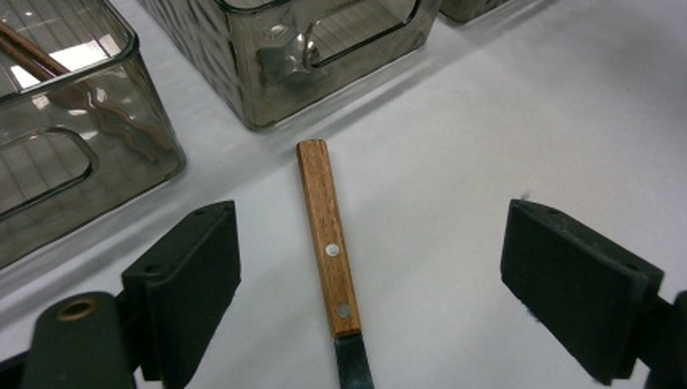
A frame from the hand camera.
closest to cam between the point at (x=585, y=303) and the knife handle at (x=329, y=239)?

the point at (x=585, y=303)

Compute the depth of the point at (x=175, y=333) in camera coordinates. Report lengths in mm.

66 mm

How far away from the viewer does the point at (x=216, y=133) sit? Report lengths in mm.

198 mm

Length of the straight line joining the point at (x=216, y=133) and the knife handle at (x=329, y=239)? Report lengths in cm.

9.2 cm

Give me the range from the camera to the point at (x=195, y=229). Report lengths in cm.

8.2 cm

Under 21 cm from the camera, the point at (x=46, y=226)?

yes

